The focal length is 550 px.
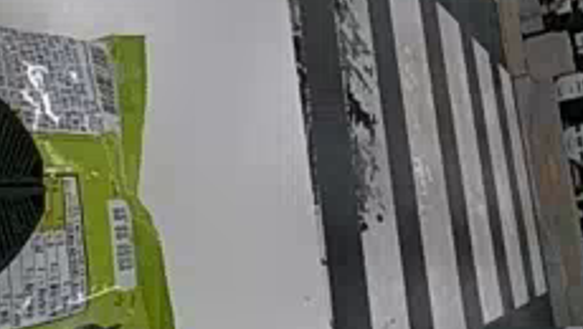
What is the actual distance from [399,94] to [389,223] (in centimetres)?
78.4

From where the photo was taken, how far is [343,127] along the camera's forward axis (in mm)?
2417

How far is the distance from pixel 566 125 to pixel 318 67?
7.18 meters

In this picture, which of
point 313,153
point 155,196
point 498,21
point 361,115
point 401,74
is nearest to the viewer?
point 155,196

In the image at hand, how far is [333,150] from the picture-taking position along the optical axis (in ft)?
7.50

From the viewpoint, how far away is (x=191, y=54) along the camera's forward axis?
0.40m

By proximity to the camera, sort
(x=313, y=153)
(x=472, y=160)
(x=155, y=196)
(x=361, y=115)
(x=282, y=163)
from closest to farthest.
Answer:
1. (x=155, y=196)
2. (x=282, y=163)
3. (x=313, y=153)
4. (x=361, y=115)
5. (x=472, y=160)

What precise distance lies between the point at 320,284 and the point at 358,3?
2.51 m

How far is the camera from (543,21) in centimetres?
630.7

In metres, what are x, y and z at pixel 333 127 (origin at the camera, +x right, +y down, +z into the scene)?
(0.163, -0.150, 2.322)

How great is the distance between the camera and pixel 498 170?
4.78 meters

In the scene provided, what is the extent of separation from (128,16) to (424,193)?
292.6 cm

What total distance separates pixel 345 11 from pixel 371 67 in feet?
1.03

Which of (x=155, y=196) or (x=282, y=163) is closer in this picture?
(x=155, y=196)

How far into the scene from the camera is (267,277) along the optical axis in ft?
1.41

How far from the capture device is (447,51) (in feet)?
13.39

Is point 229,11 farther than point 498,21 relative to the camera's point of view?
No

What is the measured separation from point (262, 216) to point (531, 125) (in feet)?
20.93

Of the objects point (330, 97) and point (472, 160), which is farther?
point (472, 160)

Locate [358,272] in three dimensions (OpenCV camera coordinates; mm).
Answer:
(266, 441, 2292)

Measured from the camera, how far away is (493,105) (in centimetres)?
509.8

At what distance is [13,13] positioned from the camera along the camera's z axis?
10.87 inches

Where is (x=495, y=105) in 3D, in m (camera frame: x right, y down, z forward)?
(1.774, -0.521, 5.173)
